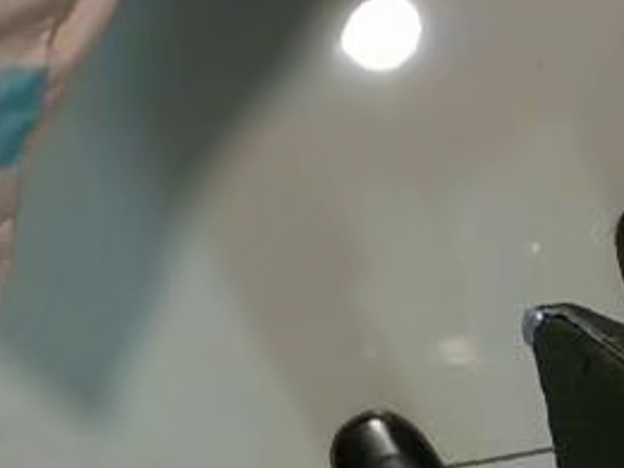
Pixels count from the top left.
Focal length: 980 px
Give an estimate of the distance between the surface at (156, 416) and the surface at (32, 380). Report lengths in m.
0.092m
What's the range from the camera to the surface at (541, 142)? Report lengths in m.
0.647m
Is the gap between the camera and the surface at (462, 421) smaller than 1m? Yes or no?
yes
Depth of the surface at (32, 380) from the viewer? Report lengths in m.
0.664m
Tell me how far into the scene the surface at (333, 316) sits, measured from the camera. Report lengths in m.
0.651m
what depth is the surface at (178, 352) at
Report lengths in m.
0.656m
